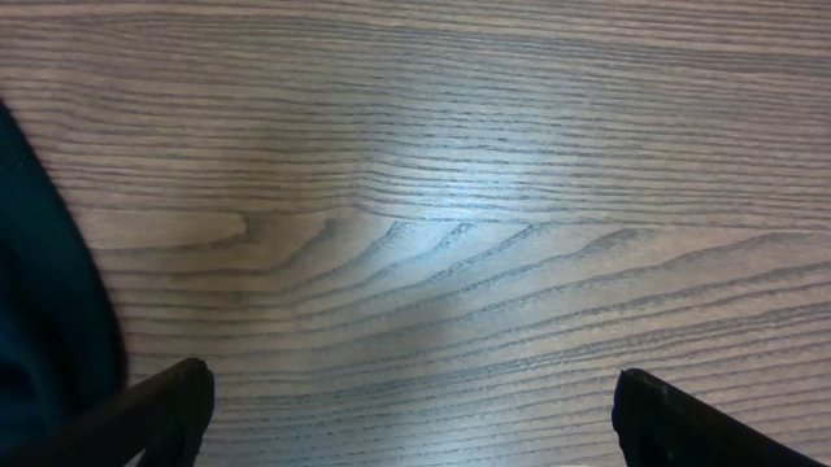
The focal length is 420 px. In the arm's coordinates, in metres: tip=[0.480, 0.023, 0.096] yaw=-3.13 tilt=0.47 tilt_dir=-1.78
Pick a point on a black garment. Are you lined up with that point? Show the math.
Black garment: at (61, 348)
Spot straight below the gripper: (390, 307)
Offset right in the picture ~ -0.127 m
Offset up in the picture ~ -0.012 m
Picture right, in the arm's axes = (cos(yaw), sin(yaw)) = (cos(-3.13), sin(-3.13)) = (-1.000, -0.012)
Picture up, in the arm's axes = (-sin(yaw), cos(yaw)) = (0.012, -1.000)
Move = offset right * picture right + offset up * picture up = -0.127 * (-1.000, -0.012) + (-0.012) * (0.012, -1.000) = (0.127, 0.014) m
Target = tip + move = (0.480, 0.023) + (0.127, 0.014) = (0.607, 0.037) m
Distance to move = sqrt(0.127**2 + 0.014**2) = 0.128 m
Lined up (within 0.02 m)? 0.128 >= 0.02, so no
